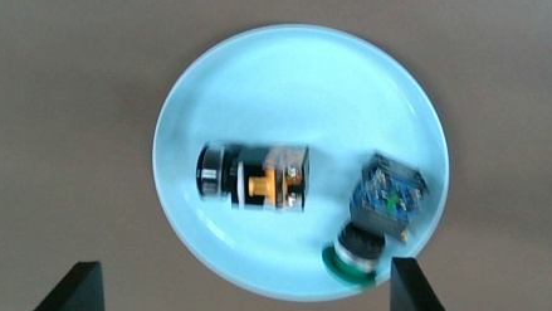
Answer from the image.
* **end effector advance needed to reach the switch seen at column 252, row 176:** 127 mm.
